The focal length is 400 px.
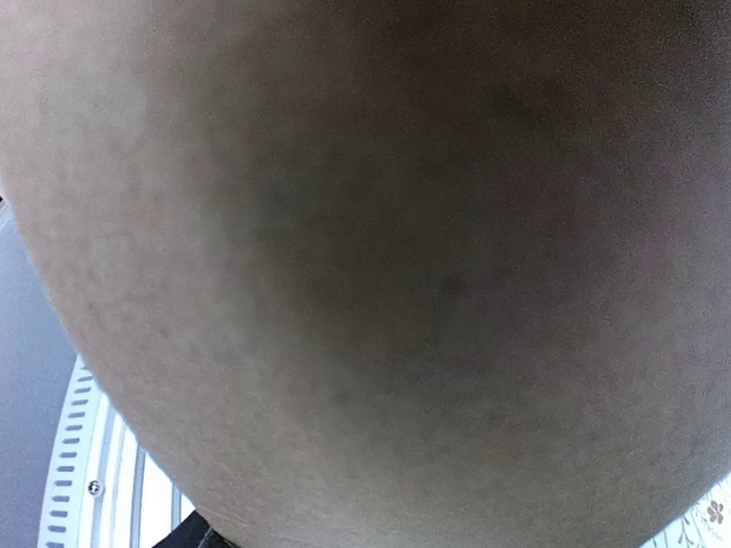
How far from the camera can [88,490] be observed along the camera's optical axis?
0.186 metres

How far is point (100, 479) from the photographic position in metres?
0.193

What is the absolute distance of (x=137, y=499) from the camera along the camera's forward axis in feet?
0.610

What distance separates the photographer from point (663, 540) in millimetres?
136

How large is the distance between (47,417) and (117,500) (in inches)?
4.34

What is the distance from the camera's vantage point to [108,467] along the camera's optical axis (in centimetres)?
19.9

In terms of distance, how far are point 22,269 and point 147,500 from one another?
1.265 ft

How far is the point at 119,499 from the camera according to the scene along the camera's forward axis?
18.5cm

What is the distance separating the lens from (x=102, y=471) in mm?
198

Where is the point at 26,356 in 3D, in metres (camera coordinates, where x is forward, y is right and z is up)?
(0.275, -0.319, -0.078)

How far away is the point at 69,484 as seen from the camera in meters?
0.189

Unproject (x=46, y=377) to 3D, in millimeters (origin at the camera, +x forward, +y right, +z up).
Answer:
(257, -273, -89)

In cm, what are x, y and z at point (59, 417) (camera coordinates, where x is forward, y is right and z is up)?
(23.0, -23.5, -11.0)

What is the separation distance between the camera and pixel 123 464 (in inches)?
7.97
